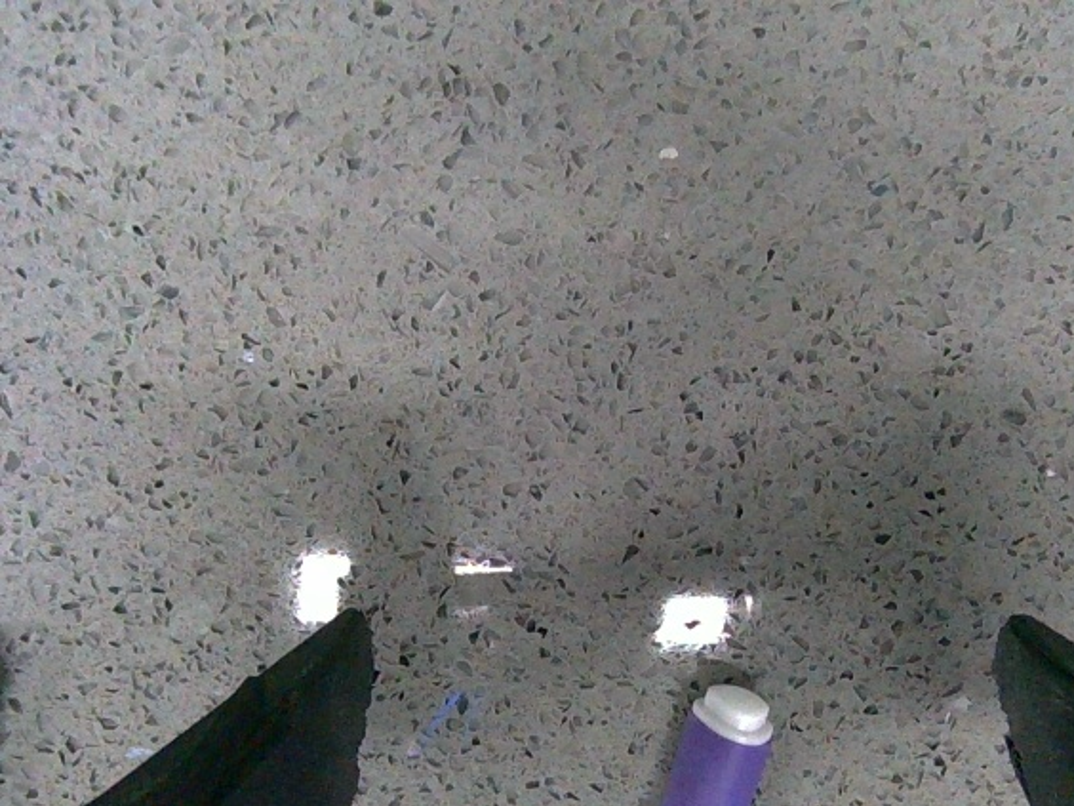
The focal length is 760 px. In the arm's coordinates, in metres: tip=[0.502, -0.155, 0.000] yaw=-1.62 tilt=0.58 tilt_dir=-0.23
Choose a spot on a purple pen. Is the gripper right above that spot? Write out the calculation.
Purple pen: pixel (726, 738)
Spot straight below the gripper: (633, 596)
Error right in the picture ~ 0.015 m
Error up in the picture ~ -0.023 m
Picture right, in the arm's axes = (cos(yaw), sin(yaw)) = (cos(-1.62), sin(-1.62)) = (-0.049, -0.999)
Picture up, in the arm's axes = (-sin(yaw), cos(yaw)) = (0.999, -0.049)
Move = error right * picture right + error up * picture up = 0.015 * (-0.049, -0.999) + (-0.023) * (0.999, -0.049) = (-0.024, -0.014) m
Goal = tip + move = (0.502, -0.155) + (-0.024, -0.014) = (0.478, -0.169) m
Distance to move = sqrt((-0.024)**2 + (-0.014)**2) = 0.028 m
Lined up (within 0.02 m)? 0.028 >= 0.02, so no
